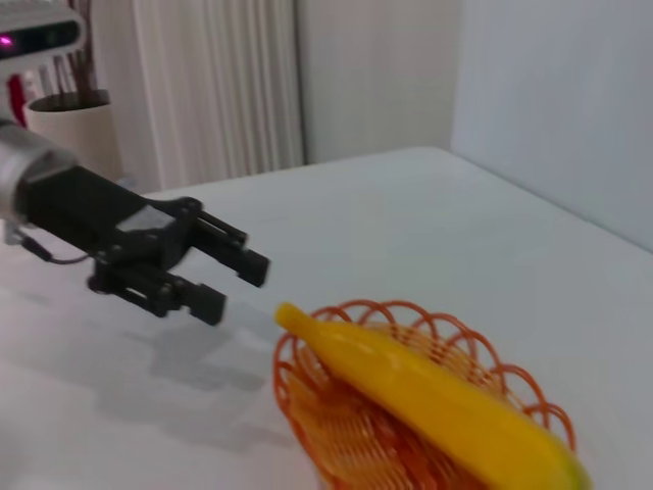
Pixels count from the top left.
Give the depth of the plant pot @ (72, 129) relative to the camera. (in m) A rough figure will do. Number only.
1.9
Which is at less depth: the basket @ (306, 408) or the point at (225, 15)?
basket @ (306, 408)
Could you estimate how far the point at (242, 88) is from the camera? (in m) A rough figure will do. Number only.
1.6
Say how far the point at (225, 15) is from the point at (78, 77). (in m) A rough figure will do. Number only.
0.8
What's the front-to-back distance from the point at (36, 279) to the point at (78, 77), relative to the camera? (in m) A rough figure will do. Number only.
1.5
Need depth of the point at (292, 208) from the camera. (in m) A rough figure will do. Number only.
0.6
